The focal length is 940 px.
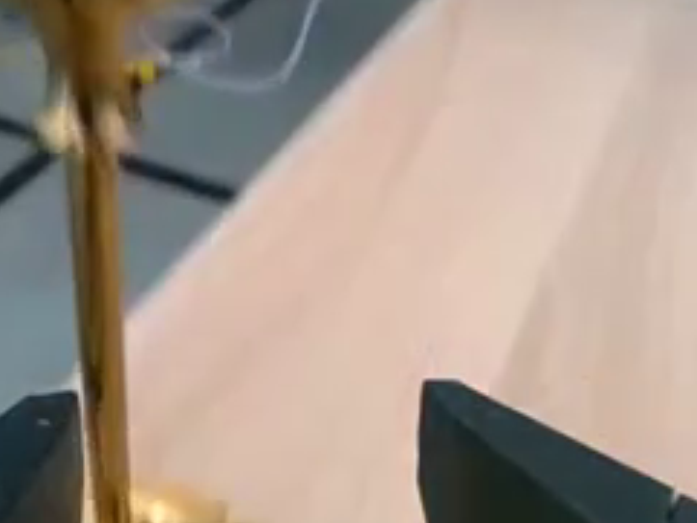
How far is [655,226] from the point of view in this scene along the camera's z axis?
0.285m

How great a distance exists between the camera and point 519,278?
261mm

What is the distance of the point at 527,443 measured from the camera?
0.090 metres

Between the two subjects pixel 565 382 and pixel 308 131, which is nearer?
pixel 565 382

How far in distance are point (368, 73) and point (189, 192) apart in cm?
162.3

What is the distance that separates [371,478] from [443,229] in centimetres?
9.4

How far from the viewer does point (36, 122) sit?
2.078 metres

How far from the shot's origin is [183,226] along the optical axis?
6.035 feet

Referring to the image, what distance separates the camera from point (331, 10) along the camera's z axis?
2.647m

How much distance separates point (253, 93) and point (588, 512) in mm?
2248

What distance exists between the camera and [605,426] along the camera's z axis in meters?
0.222

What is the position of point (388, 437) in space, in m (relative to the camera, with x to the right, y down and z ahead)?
(0.008, 0.039, 0.211)

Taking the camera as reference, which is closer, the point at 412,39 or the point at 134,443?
the point at 134,443

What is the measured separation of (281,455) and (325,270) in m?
0.065

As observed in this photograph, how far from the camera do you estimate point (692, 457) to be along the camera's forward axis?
0.713ft

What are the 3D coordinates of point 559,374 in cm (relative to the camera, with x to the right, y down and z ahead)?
(4.8, 2.7, 23.3)

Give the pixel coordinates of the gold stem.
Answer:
(93, 287)
